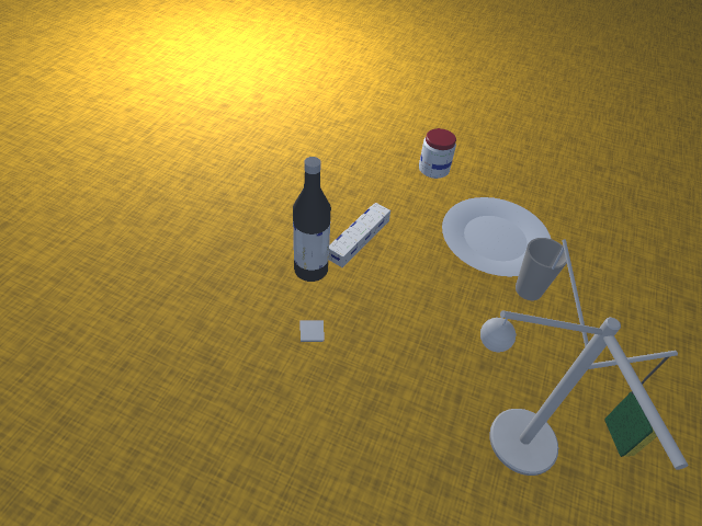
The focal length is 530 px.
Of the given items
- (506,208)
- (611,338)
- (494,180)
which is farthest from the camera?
(494,180)

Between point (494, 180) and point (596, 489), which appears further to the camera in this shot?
point (494, 180)

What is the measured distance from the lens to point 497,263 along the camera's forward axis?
1235 mm

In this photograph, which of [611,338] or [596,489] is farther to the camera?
[596,489]

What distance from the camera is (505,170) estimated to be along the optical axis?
4.851 ft

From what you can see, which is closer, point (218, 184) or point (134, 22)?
point (218, 184)

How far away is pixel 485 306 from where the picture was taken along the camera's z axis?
3.807 feet

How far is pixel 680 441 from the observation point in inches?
38.70

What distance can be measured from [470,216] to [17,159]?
117.1 centimetres

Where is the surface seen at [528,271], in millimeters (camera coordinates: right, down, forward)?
(284, 13, 856)

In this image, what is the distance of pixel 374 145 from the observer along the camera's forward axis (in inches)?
59.68

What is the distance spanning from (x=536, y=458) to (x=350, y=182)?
0.80 metres

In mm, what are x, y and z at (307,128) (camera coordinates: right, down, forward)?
(-126, -390, 1547)

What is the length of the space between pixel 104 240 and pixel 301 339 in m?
0.52

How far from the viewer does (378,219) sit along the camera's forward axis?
1262 millimetres

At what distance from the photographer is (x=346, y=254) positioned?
3.886 feet

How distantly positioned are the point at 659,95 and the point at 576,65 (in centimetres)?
29.6

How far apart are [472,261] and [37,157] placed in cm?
113.8

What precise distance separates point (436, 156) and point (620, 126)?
27.51 inches

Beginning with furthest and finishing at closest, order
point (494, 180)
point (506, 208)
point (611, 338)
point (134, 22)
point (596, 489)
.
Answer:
point (134, 22)
point (494, 180)
point (506, 208)
point (596, 489)
point (611, 338)

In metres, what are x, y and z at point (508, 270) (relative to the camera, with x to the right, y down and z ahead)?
(0.359, 0.016, 1.217)

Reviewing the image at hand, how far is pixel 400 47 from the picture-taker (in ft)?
6.25

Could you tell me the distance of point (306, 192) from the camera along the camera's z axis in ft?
3.32
